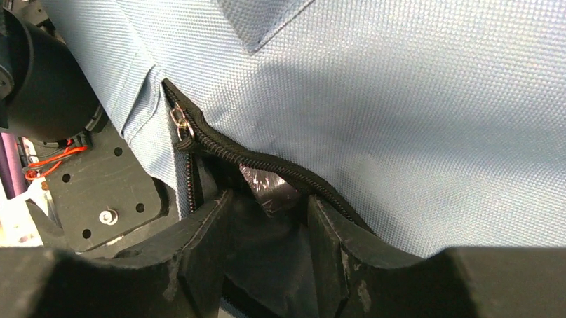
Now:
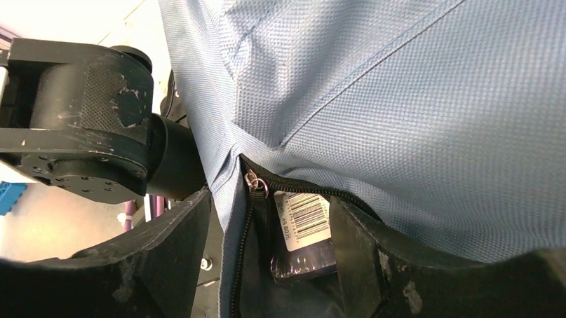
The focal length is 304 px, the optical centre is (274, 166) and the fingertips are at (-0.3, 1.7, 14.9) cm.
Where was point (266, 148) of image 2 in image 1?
[241, 52]
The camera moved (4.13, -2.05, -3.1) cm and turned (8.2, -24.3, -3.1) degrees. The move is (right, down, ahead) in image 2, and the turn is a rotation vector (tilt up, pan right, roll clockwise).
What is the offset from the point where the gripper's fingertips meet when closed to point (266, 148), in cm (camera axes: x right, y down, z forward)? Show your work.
Match in image 1: (241, 52)
Lens distortion: small
With the camera's turn undone = (241, 52) rotated by (-8.2, 24.3, 3.1) degrees = (377, 98)
Parallax in x = 377 - 266 = 111 px
Pixels from centre = 377 - 274 = 103 px
Depth = (focal length · move right - pixels from centre · move ahead) / parallax = (304 · 4.13 - 103 · (-3.1)) / 111 = (1255.52 - (-319.3)) / 111 = 1574.82 / 111 = 14.2 cm
Right of the camera = (x - centre x) · depth / focal length = (266 - 274) · 14.2 / 304 = -0.4 cm
Down from the camera = (y - centre y) · depth / focal length = (148 - 166) · 14.2 / 304 = -0.8 cm
From the fingertips = (right, down, depth) - fingertips = (-0.4, -0.8, 14.2) - (-0.3, 1.7, 14.9) = (-0.1, -2.5, -0.7) cm
Would closing now pinch that exact spot? no
